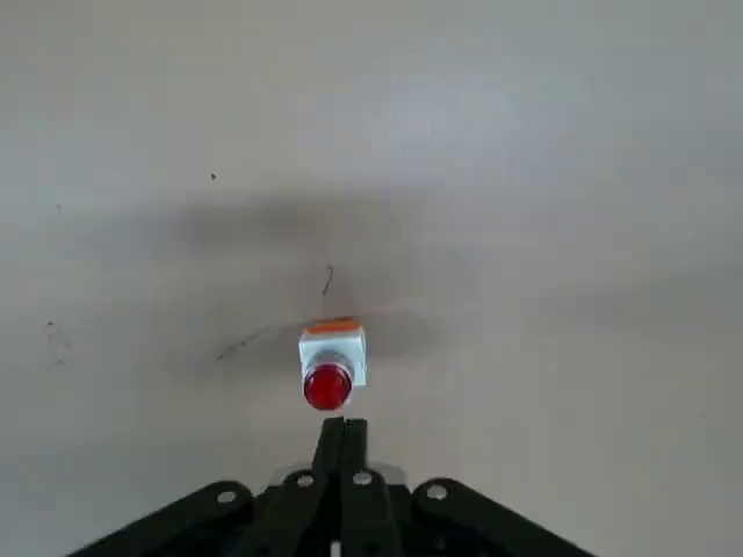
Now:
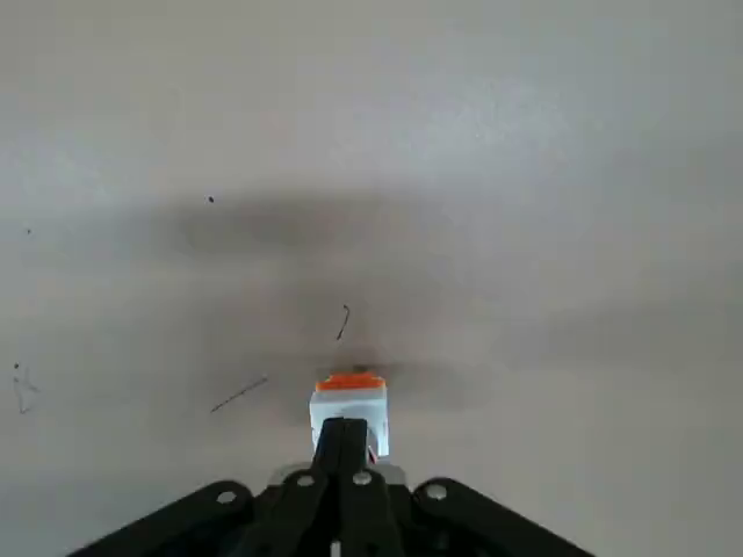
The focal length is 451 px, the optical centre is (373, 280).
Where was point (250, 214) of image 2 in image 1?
[245, 187]
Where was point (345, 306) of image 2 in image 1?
[329, 266]
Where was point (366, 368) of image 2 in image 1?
[347, 318]
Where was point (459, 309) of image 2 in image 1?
[425, 265]
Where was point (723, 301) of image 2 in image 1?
[650, 254]
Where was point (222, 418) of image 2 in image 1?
[226, 365]
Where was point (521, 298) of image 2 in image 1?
[478, 255]
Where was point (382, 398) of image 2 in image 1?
[361, 339]
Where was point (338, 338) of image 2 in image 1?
[323, 293]
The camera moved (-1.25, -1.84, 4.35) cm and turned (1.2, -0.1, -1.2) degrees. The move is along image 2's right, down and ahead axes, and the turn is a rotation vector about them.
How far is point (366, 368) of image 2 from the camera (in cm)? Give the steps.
In image 1: (347, 318)
Lens distortion: small
With the camera's turn undone = (347, 318) rotated by (-1.2, 0.1, 1.2) degrees = (347, 327)
Shift in y = 327 - 368 = -41 px
Pixels from centre = 327 - 280 = 47 px
Depth = (focal length · move down - pixels from centre · move ahead) / shift = (451 · (-1.84) - 47 · 4.35) / (-41) = (-829.84 - 204.45) / (-41) = -1034.29 / (-41) = 25.2 cm
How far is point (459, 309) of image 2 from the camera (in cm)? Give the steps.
In image 1: (425, 265)
Lens distortion: small
With the camera's turn undone = (425, 265) rotated by (-1.2, 0.1, 1.2) degrees = (426, 276)
Shift in x = 426 - 459 = -33 px
Pixels from centre = 426 - 373 = 53 px
Depth = (focal length · move right - pixels from centre · move ahead) / shift = (451 · (-1.25) - 53 · 4.35) / (-33) = (-563.75 - 230.55) / (-33) = -794.3 / (-33) = 24.1 cm
